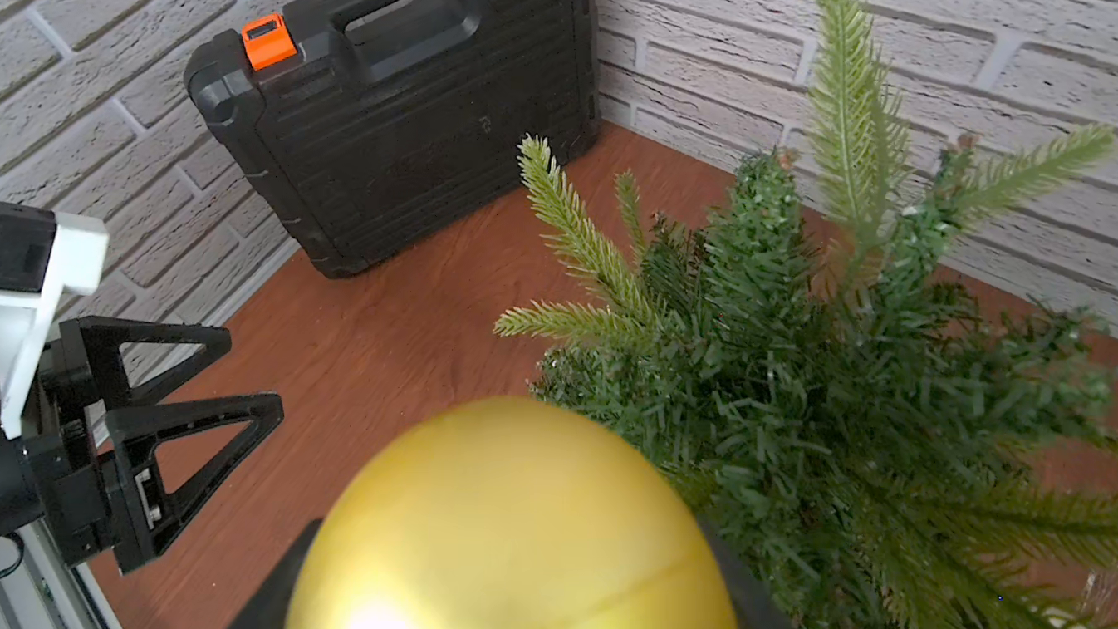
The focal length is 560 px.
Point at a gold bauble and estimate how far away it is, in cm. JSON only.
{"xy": [512, 600], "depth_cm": 6.5}
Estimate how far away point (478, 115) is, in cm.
58.2
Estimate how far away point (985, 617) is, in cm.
17.2
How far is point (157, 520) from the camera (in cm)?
26.3
